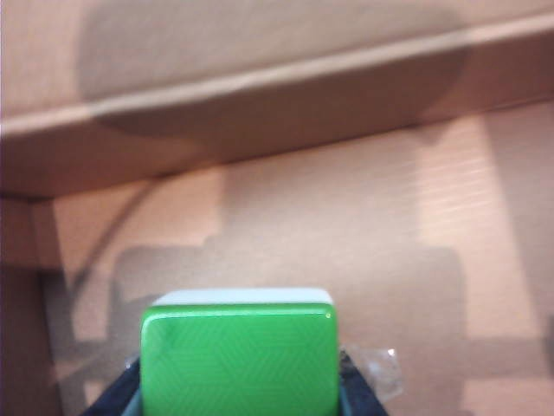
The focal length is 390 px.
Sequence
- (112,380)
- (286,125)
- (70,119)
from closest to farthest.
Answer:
(70,119), (286,125), (112,380)

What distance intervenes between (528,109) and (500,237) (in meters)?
0.046

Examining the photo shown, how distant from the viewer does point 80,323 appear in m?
0.130

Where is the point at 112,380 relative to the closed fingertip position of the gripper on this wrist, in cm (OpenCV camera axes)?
(-4.7, 1.8, 3.3)

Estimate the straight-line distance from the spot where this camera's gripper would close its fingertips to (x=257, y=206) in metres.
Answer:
0.056

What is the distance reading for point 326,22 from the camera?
0.269ft

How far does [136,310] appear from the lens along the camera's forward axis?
0.131 meters

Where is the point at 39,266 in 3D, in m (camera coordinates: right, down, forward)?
(-0.082, 0.019, 0.132)

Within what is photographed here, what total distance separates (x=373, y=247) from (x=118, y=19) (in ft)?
0.323

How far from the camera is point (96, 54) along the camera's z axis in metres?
0.079

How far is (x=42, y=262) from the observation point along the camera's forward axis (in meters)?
0.132

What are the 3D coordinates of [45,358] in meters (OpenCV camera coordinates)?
(-0.077, 0.048, 0.127)

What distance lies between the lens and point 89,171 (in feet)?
0.371

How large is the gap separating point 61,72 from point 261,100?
0.041 meters

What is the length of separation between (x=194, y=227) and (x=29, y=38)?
0.072 m

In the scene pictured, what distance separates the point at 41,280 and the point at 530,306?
16.4 cm

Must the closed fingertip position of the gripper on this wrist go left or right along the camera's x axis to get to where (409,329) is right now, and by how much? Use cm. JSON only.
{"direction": "right", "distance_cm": 5.1}

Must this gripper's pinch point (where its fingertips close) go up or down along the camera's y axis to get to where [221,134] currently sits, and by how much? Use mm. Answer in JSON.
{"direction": "up", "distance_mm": 57}

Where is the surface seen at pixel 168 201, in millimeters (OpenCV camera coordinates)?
(-40, -3, 135)

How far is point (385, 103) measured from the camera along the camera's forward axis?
0.105m

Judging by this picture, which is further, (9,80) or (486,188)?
(486,188)

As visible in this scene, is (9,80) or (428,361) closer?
(9,80)

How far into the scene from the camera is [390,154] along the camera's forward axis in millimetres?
138

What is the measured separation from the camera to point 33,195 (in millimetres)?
126

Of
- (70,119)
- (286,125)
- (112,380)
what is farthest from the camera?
(112,380)

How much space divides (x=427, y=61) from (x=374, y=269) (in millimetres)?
71

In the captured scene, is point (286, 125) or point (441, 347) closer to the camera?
point (286, 125)
